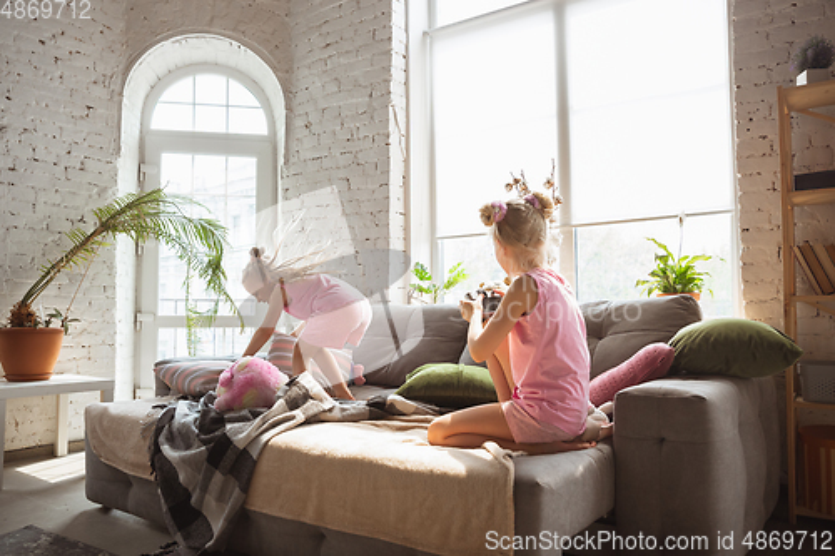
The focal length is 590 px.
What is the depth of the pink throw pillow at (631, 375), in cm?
200.6
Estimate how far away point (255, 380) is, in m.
2.146
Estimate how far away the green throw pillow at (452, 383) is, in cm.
225.4
